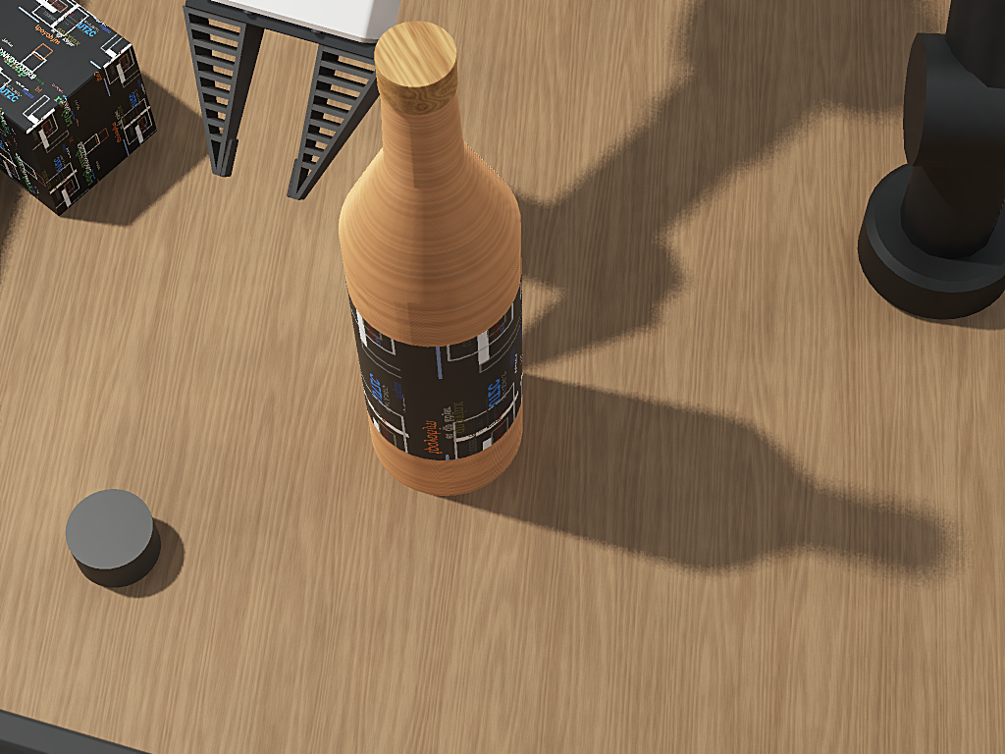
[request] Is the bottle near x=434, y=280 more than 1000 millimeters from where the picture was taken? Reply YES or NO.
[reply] NO
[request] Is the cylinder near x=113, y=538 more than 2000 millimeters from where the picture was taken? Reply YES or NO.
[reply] NO
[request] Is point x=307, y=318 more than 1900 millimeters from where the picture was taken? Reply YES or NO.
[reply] NO
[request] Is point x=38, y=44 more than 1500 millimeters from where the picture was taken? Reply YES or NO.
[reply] NO
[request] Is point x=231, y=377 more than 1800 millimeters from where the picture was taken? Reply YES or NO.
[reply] NO
